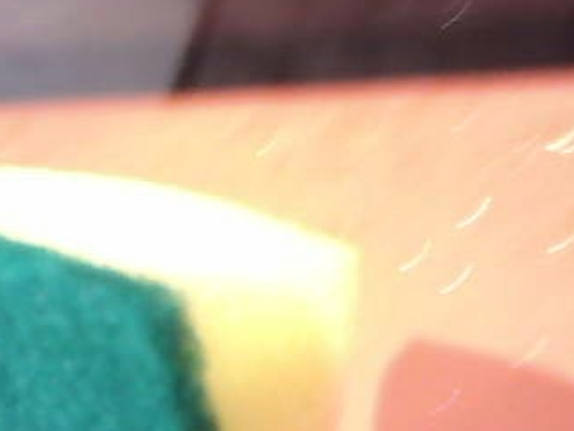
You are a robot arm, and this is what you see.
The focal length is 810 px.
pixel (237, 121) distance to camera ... 0.43 m.
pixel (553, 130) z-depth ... 0.38 m.
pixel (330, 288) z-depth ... 0.35 m.
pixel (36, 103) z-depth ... 0.50 m.
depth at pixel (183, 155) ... 0.43 m.
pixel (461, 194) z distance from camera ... 0.37 m.
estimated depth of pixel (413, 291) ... 0.34 m.
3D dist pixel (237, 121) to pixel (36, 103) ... 0.14 m.
